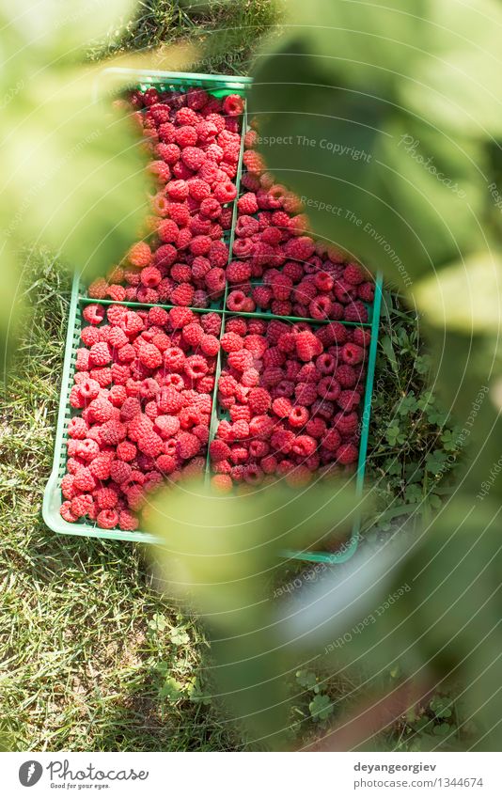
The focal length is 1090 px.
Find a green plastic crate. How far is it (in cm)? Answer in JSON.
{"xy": [76, 324], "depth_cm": 108.1}
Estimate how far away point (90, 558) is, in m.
1.087
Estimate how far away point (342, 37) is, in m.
0.515
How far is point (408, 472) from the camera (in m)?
1.051
